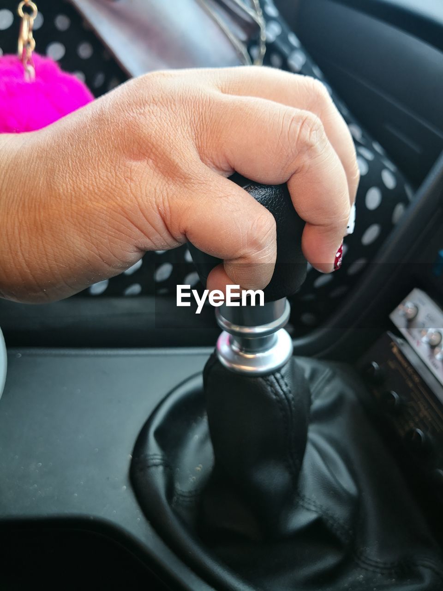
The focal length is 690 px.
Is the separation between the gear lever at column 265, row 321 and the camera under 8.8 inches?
no

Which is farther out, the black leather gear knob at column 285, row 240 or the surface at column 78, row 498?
the surface at column 78, row 498

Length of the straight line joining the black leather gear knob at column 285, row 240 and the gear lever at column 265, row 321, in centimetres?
6.3 centimetres

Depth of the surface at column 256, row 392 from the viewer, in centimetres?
46.4 centimetres

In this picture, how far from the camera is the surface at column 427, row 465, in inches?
22.2 inches

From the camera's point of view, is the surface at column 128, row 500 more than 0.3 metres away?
yes

